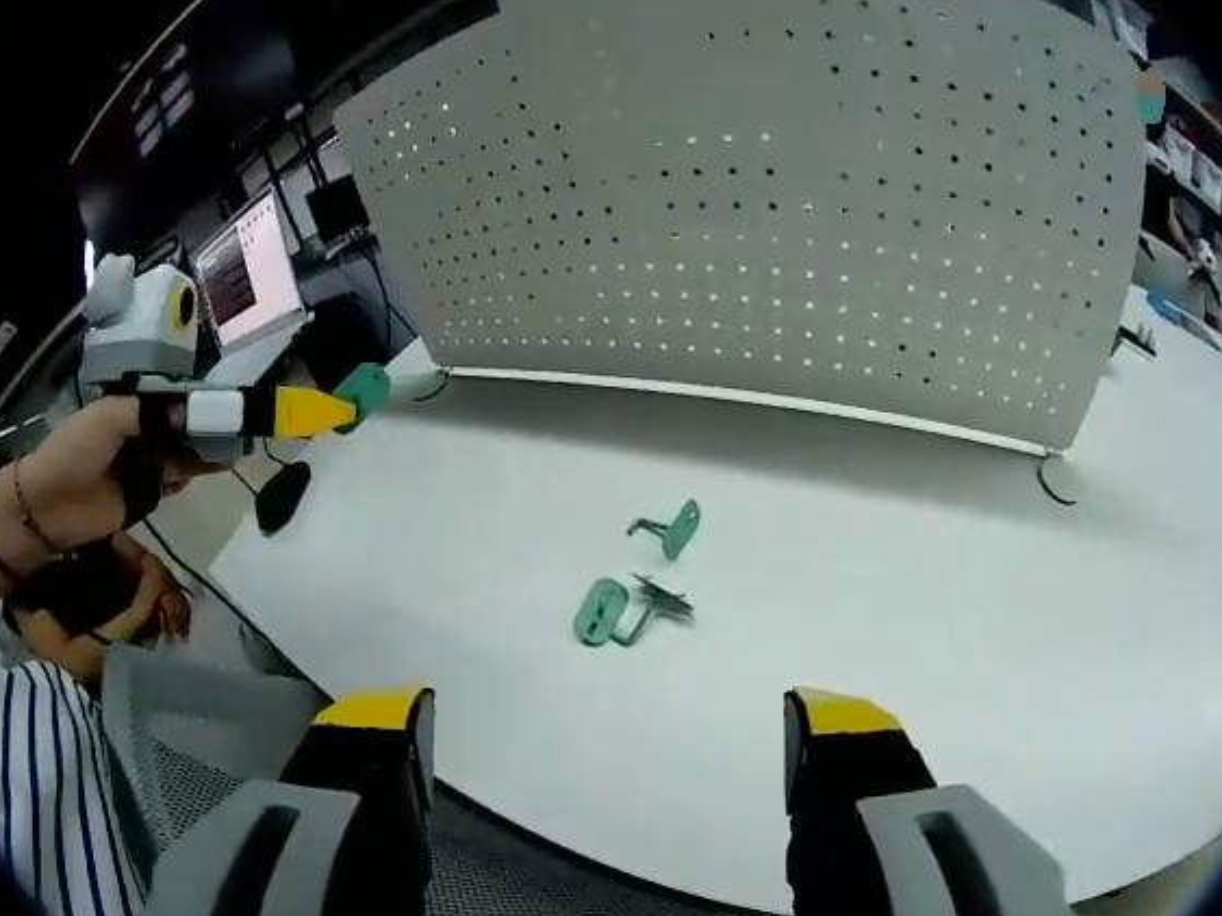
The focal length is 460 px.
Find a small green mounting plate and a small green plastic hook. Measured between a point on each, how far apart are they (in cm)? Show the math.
Small green mounting plate: pixel (606, 602), depth ≈ 28.4 cm
Small green plastic hook: pixel (678, 532), depth ≈ 29.5 cm
Difference across the image ≈ 6.4 cm
Depth difference = 29.5 − 28.4 = 1.1 cm
Straight-line distance = √(difference across the image² + depth difference²) = √(6.4² + 1.1²) = 6.5 cm
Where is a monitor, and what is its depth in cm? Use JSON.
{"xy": [244, 270], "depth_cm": 56.7}
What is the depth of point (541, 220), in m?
0.347
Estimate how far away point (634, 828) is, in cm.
18.6
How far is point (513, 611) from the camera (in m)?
0.301
